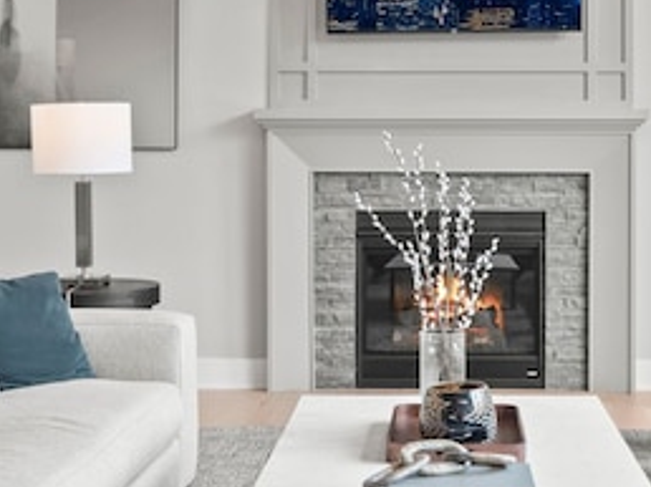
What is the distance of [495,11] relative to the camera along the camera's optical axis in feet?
17.5

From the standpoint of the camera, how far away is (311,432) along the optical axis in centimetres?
319

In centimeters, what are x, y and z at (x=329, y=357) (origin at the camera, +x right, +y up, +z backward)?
(2, -50, -561)

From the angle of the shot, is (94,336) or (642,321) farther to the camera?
(642,321)

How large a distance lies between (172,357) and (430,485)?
1.55m

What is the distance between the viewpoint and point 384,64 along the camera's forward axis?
5.49 meters

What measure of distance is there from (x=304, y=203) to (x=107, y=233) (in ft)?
3.00

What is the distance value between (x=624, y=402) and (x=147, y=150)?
7.84 feet

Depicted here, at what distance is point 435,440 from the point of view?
2909 millimetres

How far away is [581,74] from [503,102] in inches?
14.8

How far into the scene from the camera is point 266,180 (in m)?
5.58

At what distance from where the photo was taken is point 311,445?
3056 mm

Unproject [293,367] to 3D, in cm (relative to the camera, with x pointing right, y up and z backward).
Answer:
(-13, -55, -559)

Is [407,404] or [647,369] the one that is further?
[647,369]

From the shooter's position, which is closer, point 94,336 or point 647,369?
point 94,336

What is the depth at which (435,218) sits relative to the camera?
18.2 ft

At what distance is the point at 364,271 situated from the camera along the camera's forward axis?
220 inches

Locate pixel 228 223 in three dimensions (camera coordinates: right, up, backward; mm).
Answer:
(-434, 97, -5640)

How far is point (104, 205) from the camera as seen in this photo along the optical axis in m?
5.70

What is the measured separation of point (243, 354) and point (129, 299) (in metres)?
0.99

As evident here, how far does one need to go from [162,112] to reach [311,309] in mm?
1110
